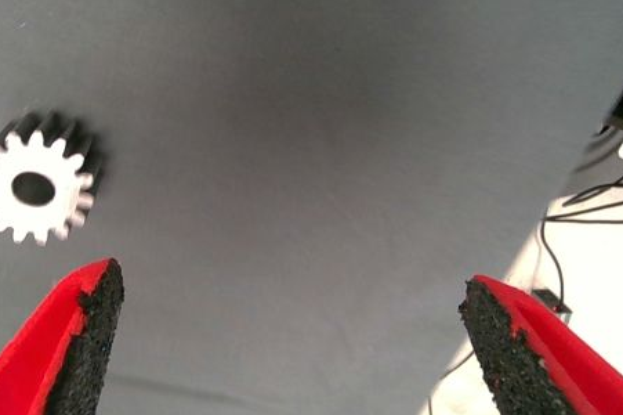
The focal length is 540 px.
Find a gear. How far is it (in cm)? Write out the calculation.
Position in the image: (36, 172)
Edge pixels: (29, 232), (37, 115)
Size in the image = sqrt((37 - 29)^2 + (232 - 115)^2) = 117 px
Real size ≈ 4.3 cm
Depth = focal length * real size / size in the image = 540 * 4.3 / 117 = 19.8 cm
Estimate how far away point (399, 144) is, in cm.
22.0
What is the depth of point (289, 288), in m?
0.24
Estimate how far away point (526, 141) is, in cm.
22.5
